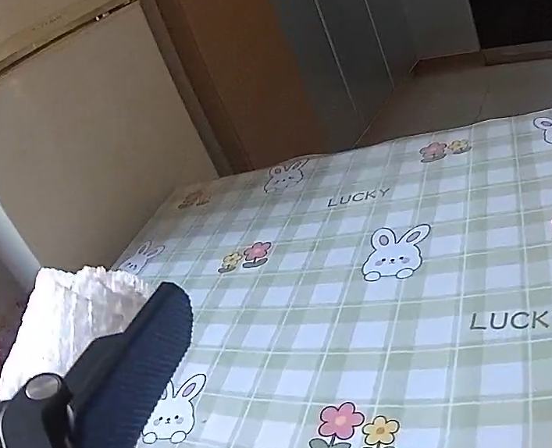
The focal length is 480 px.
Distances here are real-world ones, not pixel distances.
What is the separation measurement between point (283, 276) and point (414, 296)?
0.184 metres

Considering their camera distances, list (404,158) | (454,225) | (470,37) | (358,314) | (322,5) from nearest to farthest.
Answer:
(358,314)
(454,225)
(404,158)
(322,5)
(470,37)

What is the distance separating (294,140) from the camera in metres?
1.273

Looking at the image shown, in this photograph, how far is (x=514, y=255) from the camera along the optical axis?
45.9 cm

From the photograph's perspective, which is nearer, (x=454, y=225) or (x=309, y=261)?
(x=454, y=225)

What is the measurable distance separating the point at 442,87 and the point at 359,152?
145.3 cm

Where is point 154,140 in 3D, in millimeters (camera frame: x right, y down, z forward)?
(-259, -168, 985)

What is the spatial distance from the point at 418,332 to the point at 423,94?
5.956 feet

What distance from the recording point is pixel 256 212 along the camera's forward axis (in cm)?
77.0

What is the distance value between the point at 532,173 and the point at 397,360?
31.2cm

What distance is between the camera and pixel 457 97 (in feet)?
6.232

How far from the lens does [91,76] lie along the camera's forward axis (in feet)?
2.800

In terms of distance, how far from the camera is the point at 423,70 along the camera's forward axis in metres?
2.207

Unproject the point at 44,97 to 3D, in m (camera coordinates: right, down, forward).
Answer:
(-0.430, -0.206, 0.783)

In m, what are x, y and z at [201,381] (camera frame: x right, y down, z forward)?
(-0.088, 0.176, 0.517)

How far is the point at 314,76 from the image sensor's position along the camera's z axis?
1.519m

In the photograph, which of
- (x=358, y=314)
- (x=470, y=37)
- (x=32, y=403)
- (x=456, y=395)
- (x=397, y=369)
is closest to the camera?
(x=32, y=403)

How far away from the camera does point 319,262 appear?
59.9 cm

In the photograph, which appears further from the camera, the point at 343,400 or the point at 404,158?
the point at 404,158

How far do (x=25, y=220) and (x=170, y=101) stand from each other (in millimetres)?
416

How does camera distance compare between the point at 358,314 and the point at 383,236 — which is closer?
the point at 358,314

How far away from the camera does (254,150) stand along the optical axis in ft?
3.818

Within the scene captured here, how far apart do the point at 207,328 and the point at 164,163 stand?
20.13 inches
